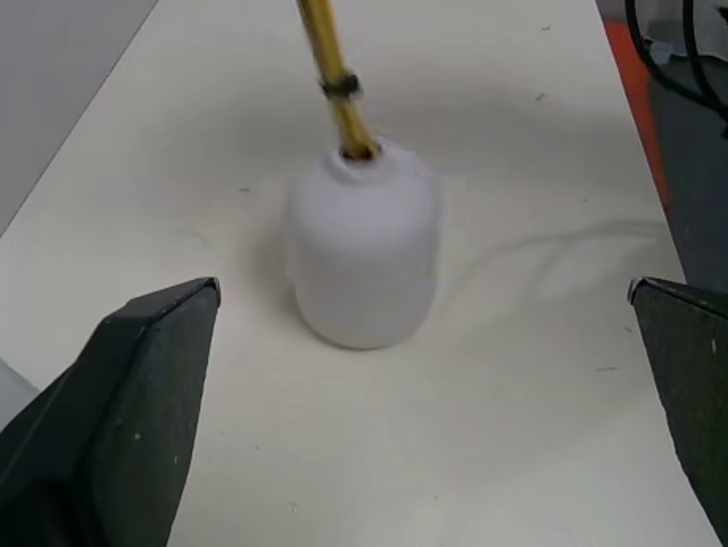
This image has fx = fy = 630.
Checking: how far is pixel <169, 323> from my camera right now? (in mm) The depth is 80 mm.
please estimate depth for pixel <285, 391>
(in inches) The depth is 11.2 in.
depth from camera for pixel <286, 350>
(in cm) Depth: 29.7 cm.
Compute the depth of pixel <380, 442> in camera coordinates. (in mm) Roughly 268 mm.
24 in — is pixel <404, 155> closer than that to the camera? Yes
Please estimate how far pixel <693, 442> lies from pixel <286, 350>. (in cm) I get 22.7 cm.
